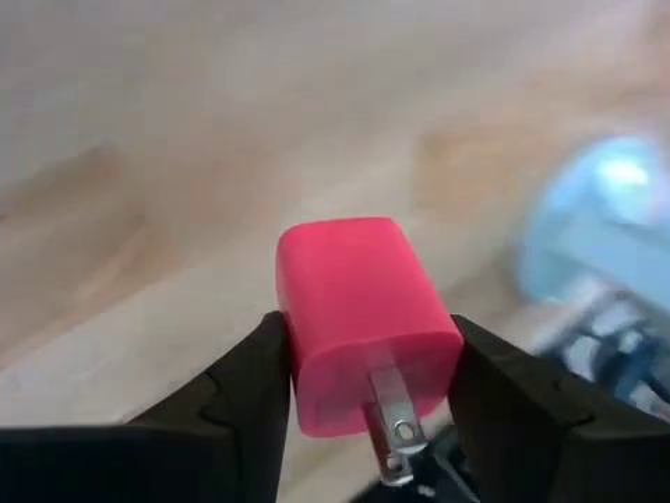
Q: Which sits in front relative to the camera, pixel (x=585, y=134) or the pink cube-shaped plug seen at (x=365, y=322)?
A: pink cube-shaped plug seen at (x=365, y=322)
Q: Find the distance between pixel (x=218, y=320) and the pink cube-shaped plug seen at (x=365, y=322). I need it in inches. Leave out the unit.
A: 3.2
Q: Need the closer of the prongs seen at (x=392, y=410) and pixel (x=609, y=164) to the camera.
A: prongs seen at (x=392, y=410)
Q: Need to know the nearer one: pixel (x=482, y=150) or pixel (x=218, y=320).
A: pixel (x=218, y=320)
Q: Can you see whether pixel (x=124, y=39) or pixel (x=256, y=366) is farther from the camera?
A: pixel (x=124, y=39)
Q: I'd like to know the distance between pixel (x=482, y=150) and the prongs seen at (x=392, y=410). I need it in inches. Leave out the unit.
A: 5.1
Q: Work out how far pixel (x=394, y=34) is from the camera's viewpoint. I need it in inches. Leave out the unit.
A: 5.2
